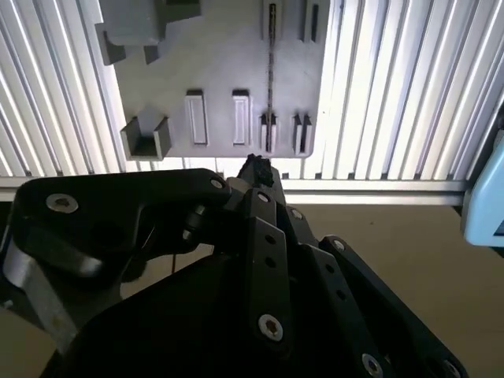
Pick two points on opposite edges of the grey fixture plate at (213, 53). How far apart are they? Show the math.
Actual size ≈ 20.4 cm
Edges: (117, 78), (320, 78)
Size in pixels = 320 - 117 = 203 px
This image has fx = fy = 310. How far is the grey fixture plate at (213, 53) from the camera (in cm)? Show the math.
Depth = focal length * actual size / size in pixels = 310 * 20.4 / 203 = 31.2 cm
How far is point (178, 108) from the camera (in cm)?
32.6
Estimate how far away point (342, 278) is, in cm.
9.0
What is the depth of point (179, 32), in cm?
28.8
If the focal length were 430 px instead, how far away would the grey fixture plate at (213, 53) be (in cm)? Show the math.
Depth = focal length * actual size / size in pixels = 430 * 20.4 / 203 = 43.2 cm
